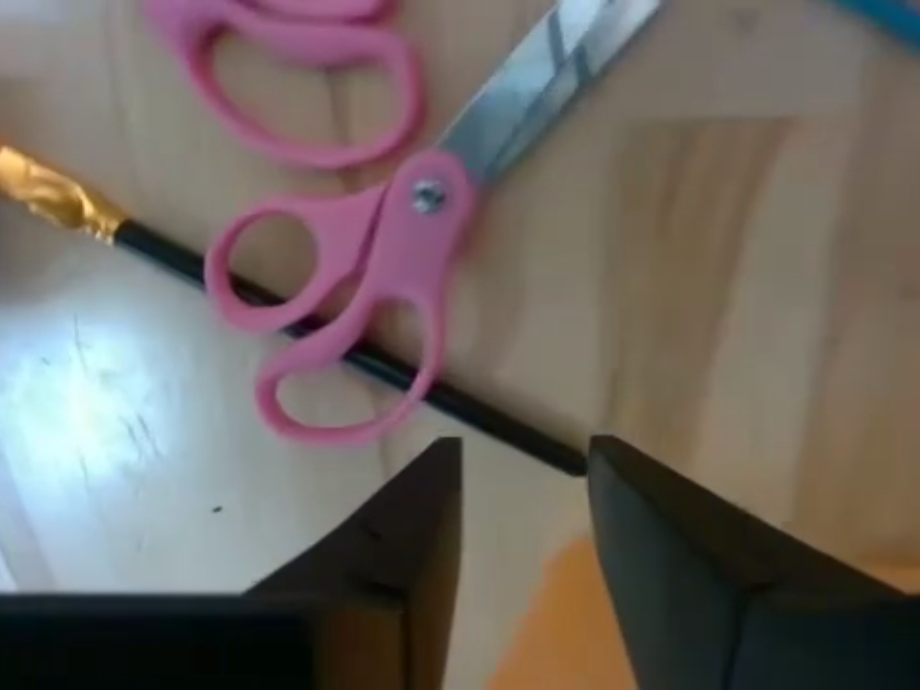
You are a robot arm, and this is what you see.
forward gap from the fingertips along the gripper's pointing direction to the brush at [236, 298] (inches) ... 1.8
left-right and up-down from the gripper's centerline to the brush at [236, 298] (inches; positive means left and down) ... [2.6, -0.7]
